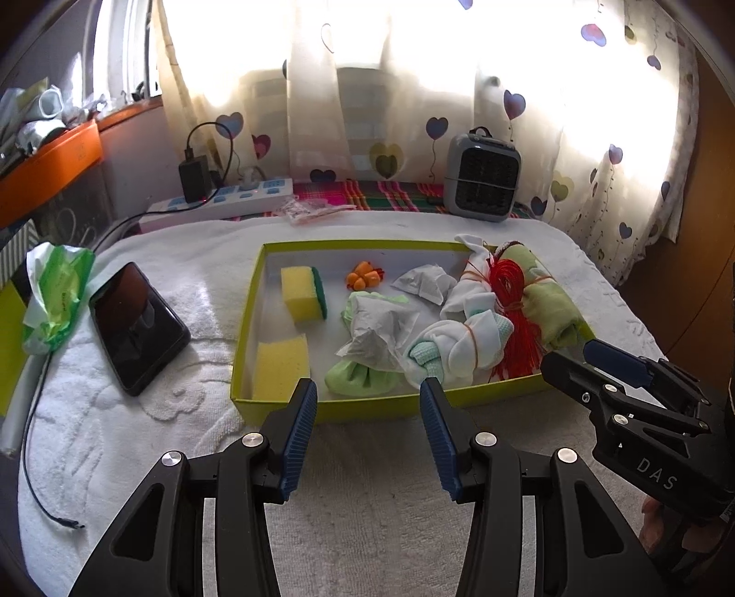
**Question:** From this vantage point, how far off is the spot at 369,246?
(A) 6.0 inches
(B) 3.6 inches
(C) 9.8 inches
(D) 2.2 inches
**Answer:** C

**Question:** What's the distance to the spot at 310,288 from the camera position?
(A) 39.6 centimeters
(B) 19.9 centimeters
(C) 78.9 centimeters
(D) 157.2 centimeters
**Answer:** B

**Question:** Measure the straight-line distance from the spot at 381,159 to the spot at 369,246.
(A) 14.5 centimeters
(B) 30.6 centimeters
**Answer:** B

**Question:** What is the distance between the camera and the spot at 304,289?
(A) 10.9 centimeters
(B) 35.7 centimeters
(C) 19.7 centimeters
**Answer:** C

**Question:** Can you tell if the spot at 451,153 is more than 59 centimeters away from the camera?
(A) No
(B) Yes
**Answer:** A

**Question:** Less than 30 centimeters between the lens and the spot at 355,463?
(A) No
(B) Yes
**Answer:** B

